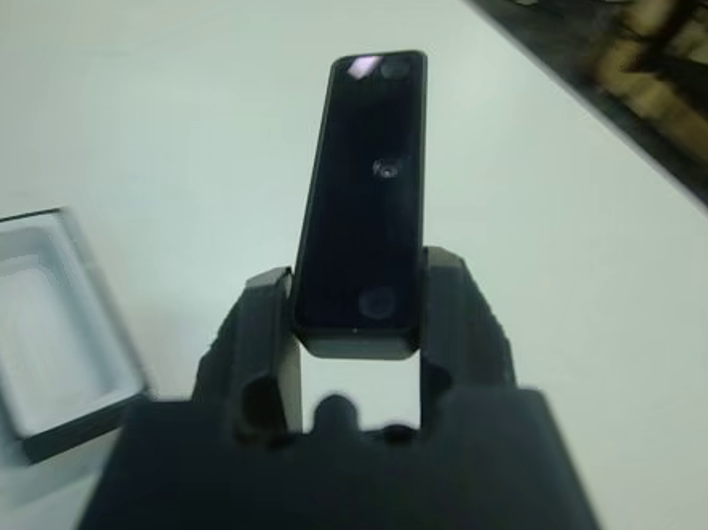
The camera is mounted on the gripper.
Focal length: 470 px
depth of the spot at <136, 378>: 18.6 cm.
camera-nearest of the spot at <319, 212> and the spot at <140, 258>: The spot at <319, 212>.
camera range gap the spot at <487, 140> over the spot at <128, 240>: 18.4 cm.
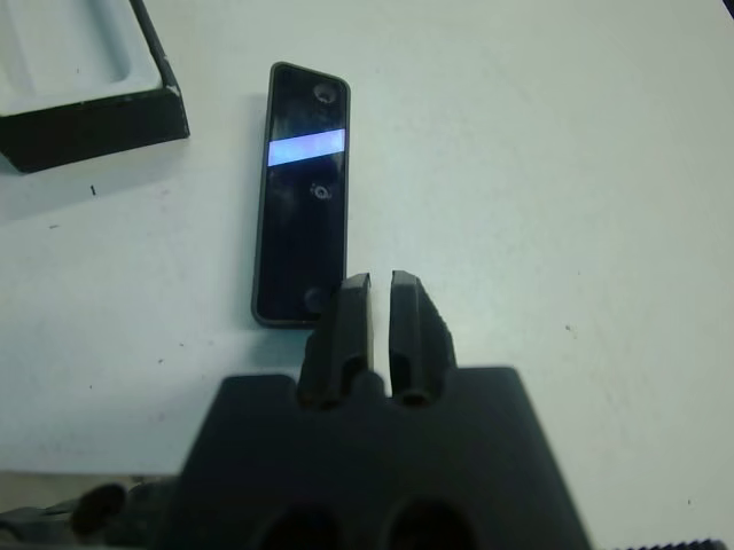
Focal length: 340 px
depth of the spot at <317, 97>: 11.6 cm.
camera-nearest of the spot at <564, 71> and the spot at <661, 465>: The spot at <661, 465>.
